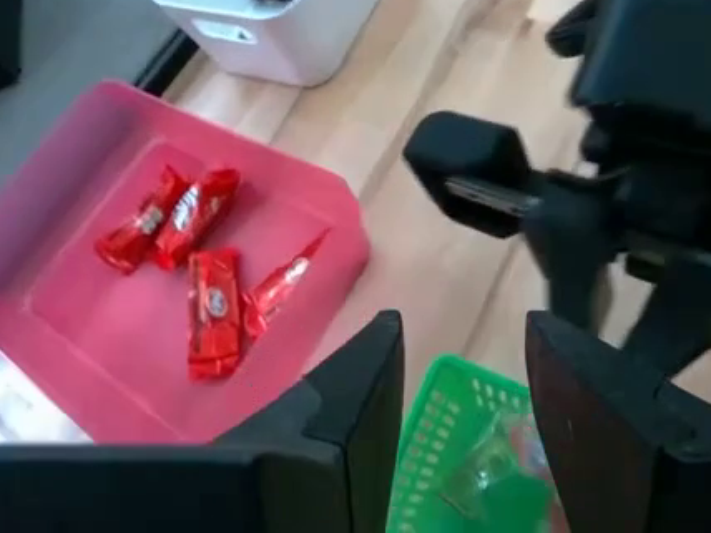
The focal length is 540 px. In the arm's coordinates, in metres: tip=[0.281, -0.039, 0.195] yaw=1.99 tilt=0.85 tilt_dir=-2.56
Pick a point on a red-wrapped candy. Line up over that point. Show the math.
Red-wrapped candy: at (122, 248)
Where the gripper would land: (505, 440)
Error right in the image ~ -0.264 m
Error up in the image ~ 0.140 m
Image right, in the arm's axes = (cos(yaw), sin(yaw)) = (cos(1.99), sin(1.99)) = (-0.407, 0.913)
Image up, in the arm's axes = (-sin(yaw), cos(yaw)) = (-0.913, -0.407)
Move = error right * image right + error up * image up = -0.264 * (-0.407, 0.913) + 0.140 * (-0.913, -0.407) = (-0.020, -0.298) m
New position = tip + move = (0.281, -0.039) + (-0.020, -0.298) = (0.261, -0.337) m
Distance to move = sqrt((-0.020)**2 + (-0.298)**2) = 0.299 m
Lined up before moving (within 0.02 m)? 0.299 >= 0.02, so no
